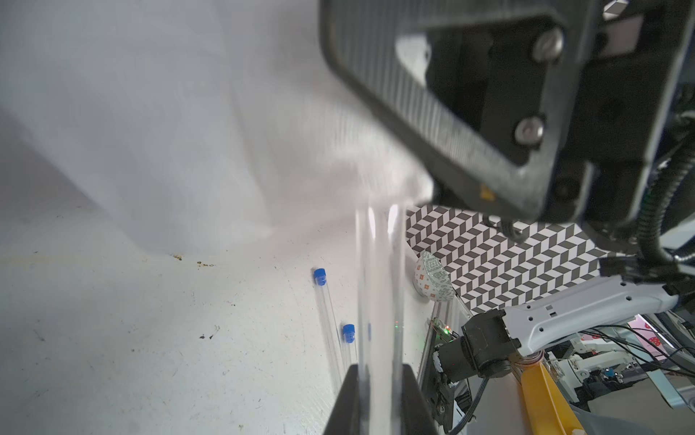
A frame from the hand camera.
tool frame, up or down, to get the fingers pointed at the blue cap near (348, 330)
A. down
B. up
A.
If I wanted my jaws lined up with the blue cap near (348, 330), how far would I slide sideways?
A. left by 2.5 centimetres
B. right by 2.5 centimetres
A.
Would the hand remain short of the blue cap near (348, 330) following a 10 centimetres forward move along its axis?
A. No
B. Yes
B.
